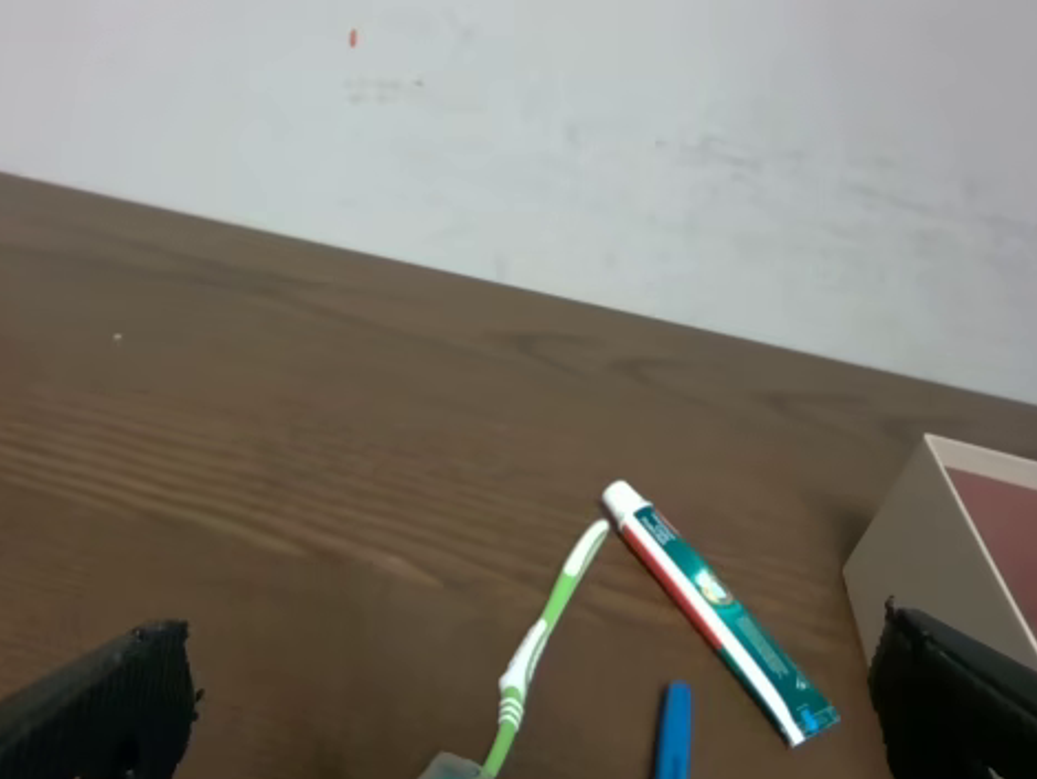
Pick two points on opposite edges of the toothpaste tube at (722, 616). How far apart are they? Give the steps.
Physical size: about 14.3 cm
Edges: (615, 484), (815, 731)
Size in the image = sqrt((815 - 615)^2 + (731 - 484)^2) = 318 px
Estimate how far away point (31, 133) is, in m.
0.607
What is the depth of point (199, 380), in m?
0.419
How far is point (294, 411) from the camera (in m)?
0.411
